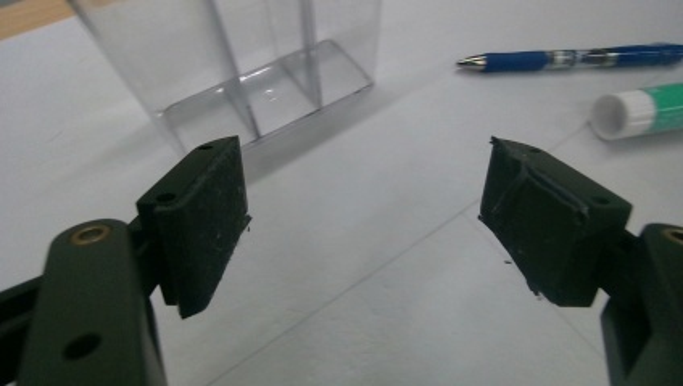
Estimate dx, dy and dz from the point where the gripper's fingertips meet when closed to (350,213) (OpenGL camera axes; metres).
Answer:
(0.000, -0.015, -0.069)

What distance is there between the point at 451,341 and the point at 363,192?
0.081 meters

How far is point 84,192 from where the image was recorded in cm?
18.9

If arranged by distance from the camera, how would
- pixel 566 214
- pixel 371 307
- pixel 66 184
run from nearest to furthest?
pixel 566 214
pixel 371 307
pixel 66 184

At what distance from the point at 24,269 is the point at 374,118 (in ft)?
0.642

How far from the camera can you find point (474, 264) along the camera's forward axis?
0.529 ft

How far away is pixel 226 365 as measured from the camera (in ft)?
0.471

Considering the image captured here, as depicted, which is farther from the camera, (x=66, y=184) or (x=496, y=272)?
(x=66, y=184)

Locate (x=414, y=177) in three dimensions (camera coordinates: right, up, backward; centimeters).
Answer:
(3.9, 0.8, -18.6)

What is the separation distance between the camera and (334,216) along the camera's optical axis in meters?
0.177

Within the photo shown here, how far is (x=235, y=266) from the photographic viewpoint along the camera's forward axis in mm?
165

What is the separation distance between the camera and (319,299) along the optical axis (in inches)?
6.13

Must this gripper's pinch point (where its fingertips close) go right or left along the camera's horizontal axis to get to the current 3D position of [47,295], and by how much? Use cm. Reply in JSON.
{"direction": "left", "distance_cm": 5.3}

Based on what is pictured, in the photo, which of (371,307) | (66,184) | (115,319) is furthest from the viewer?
(66,184)

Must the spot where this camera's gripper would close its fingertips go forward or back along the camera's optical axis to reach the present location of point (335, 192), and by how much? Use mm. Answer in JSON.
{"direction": "forward", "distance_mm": 76}

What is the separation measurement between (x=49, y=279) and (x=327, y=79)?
19.4cm

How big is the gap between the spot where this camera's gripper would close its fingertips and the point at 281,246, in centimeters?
7.7

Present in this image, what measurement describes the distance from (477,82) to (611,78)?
84 mm

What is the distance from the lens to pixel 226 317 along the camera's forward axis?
0.503ft

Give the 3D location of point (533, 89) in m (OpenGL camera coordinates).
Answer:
(0.119, 0.065, -0.215)

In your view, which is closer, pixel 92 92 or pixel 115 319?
pixel 115 319

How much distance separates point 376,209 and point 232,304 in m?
0.081

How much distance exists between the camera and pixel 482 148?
0.638ft

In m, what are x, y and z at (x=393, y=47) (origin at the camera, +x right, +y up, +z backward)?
(0.036, 0.101, -0.241)

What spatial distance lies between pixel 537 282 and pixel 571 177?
0.089ft

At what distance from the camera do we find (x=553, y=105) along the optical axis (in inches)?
8.19

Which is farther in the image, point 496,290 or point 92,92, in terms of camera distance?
point 92,92
